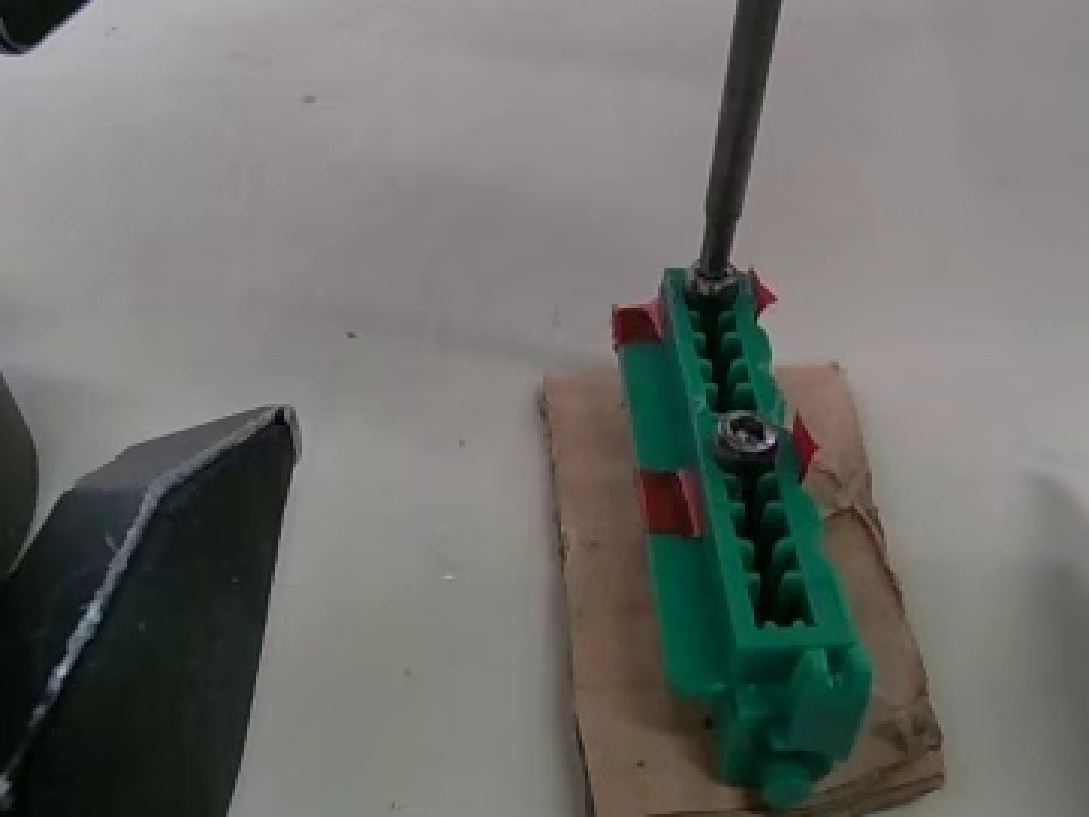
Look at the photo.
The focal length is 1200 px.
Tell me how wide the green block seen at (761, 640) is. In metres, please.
0.014 metres
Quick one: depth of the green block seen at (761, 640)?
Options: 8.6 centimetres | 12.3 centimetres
8.6 centimetres
